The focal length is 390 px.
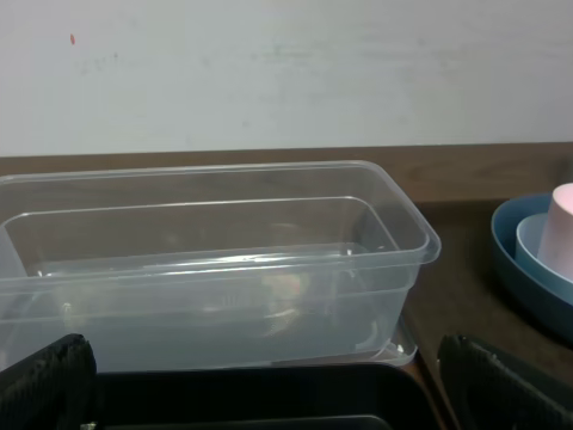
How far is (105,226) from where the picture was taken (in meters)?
0.326

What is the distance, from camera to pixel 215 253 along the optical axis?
1.190ft

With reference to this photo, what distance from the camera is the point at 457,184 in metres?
0.535

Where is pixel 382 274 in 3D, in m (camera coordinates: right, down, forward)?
(0.057, 0.035, 0.235)

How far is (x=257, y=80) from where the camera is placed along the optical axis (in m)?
0.558

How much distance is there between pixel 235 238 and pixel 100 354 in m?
0.152

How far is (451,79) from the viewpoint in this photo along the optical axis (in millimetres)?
597

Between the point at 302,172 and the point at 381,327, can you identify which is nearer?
the point at 381,327

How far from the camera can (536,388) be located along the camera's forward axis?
0.218 ft

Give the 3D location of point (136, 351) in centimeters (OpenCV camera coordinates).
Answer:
(-9.7, 8.9, 24.5)

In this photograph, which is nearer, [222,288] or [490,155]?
[222,288]

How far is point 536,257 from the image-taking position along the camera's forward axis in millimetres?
333

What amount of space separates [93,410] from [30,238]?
0.165 metres

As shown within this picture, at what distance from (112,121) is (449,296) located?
50.0 cm

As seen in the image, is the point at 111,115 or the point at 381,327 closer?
the point at 381,327

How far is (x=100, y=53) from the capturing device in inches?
20.08

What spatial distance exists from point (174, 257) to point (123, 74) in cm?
31.7
